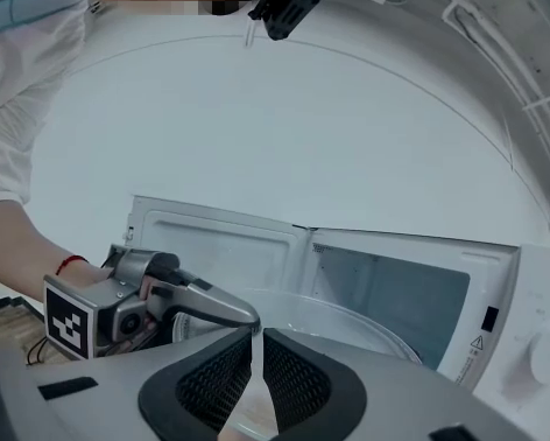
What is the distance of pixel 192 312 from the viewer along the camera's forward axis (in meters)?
0.14

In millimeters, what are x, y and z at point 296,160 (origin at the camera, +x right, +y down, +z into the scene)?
(82, -224, 650)

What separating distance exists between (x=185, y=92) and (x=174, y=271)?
0.78m

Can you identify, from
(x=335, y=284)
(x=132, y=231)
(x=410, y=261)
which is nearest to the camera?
(x=410, y=261)

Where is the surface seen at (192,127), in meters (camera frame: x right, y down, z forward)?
(-0.294, -0.351, 0.580)

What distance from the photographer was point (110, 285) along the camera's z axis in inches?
3.73

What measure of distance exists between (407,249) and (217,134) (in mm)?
647

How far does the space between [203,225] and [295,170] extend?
0.45 m

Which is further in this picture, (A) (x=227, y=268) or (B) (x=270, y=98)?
(B) (x=270, y=98)

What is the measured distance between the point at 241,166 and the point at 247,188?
0.08m

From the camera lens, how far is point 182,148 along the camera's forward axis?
1.841 ft

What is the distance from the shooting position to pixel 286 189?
632 mm

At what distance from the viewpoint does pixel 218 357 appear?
6.5 centimetres

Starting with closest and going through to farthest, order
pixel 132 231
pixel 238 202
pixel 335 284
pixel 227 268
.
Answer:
pixel 132 231, pixel 227 268, pixel 335 284, pixel 238 202

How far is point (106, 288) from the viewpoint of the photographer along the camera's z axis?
0.290 ft

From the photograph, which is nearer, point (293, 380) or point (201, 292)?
point (293, 380)

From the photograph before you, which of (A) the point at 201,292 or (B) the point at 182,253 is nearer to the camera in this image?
(A) the point at 201,292

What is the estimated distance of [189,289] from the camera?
14.3 centimetres

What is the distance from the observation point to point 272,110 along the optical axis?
2.162 ft

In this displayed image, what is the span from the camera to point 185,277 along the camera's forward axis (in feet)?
0.52

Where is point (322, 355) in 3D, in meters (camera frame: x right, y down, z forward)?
(0.023, 0.059, 0.065)

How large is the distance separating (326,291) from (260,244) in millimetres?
223

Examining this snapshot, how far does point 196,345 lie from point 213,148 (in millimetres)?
635
